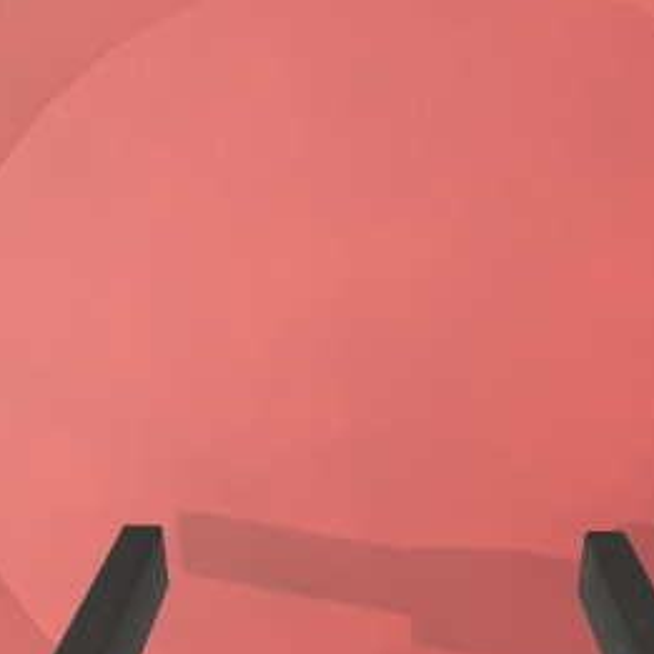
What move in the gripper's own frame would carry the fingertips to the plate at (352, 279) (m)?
0.003 m to the left, then 0.046 m up, then 0.004 m forward
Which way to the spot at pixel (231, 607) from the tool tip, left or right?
left
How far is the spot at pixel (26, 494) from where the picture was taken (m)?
0.116 m
